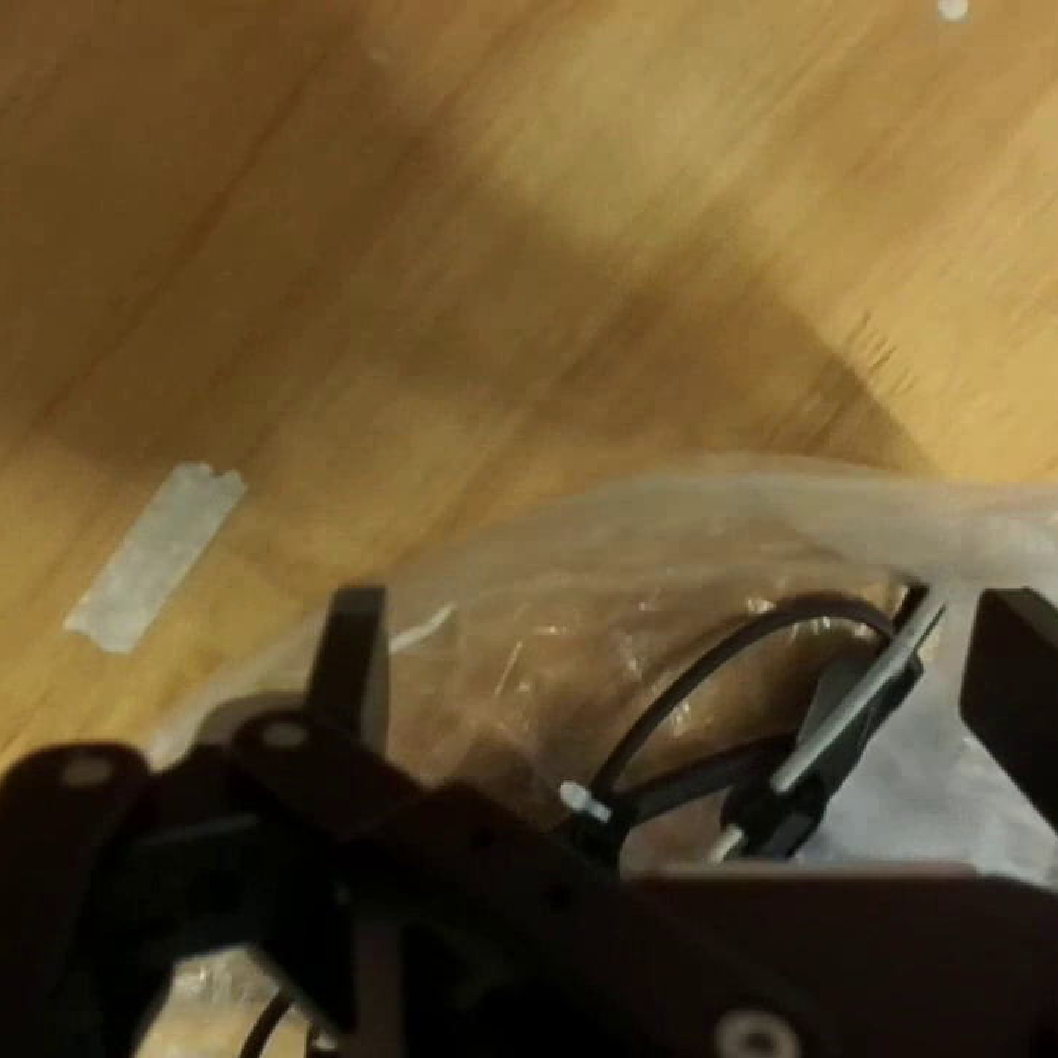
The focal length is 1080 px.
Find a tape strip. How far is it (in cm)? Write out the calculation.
Location: (156, 560)
Edges: (93, 642), (216, 471)
Apparent size = sqrt((216 - 93)**2 + (642 - 471)**2) = 211 px
Actual size ~ 4.1 cm
Distance from the camera = focal length * actual size / apparent size = 1080 * 4.1 / 211 = 21.0 cm
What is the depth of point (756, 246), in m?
0.212
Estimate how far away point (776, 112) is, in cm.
20.2
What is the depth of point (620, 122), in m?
0.194
